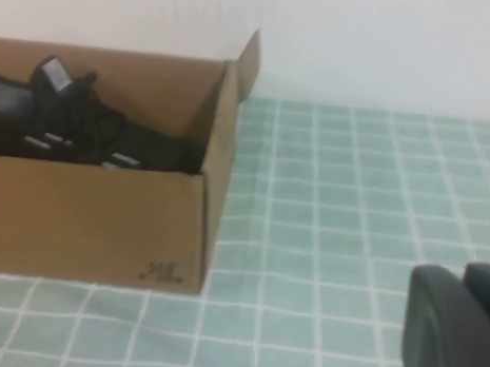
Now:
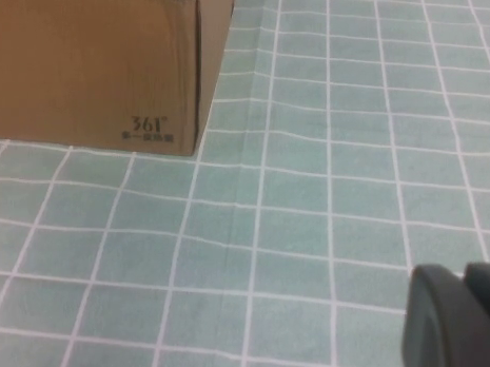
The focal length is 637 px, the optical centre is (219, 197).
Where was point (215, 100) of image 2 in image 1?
[218, 242]
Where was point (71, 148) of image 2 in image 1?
[94, 285]
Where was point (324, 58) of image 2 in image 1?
[311, 204]
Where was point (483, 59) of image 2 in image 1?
[449, 208]
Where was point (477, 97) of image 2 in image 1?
[444, 244]
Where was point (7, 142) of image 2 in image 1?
[40, 279]
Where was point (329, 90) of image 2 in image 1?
[316, 234]
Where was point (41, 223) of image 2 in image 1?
[70, 356]
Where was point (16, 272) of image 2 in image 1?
out of view
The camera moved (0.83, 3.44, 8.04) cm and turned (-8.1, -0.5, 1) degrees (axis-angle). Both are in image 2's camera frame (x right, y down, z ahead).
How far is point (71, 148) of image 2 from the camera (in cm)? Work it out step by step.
Same point in image 1: (94, 285)
Lens distortion: small
Corrected for the turn = (94, 285) rotated by (8.1, 0.5, -1) degrees = (102, 196)
Parallax in y = 196 - 148 = 48 px
Pixels from centre = 196 - 197 = -1 px
Depth = (focal length × move down - pixels from centre × move ahead) / parallax = (637 × 3.44 - (-1) × 8.04) / 48 = (2191.28 - (-8.04)) / 48 = 2199.32 / 48 = 45.8 cm
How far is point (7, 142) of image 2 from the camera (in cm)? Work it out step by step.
Same point in image 1: (40, 279)
Lens distortion: small
Corrected for the turn = (40, 279) rotated by (8.1, 0.5, -1) degrees = (48, 191)
Parallax in y = 191 - 142 = 49 px
Pixels from centre = 191 - 197 = -6 px
Depth = (focal length × move down - pixels from centre × move ahead) / parallax = (637 × 3.44 - (-6) × 8.04) / 49 = (2191.28 - (-48.24)) / 49 = 2239.52 / 49 = 45.7 cm
